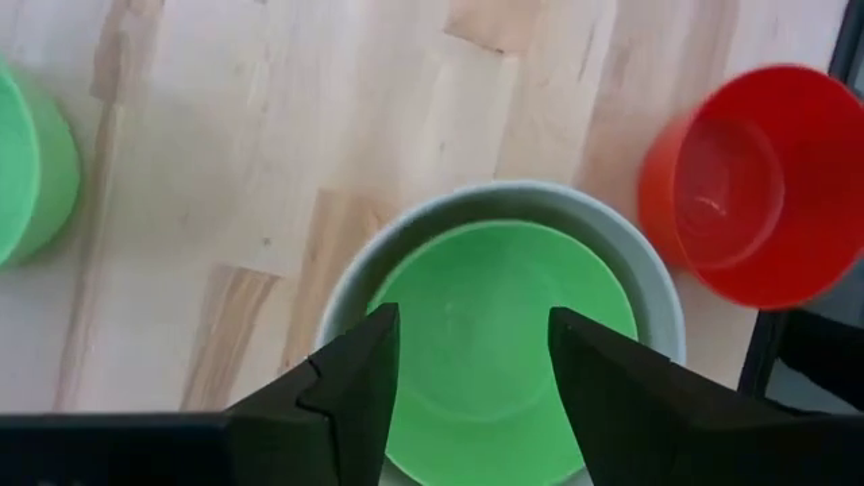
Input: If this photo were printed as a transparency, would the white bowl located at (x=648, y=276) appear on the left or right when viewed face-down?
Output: left
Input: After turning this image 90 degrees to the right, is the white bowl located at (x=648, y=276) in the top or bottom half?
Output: bottom
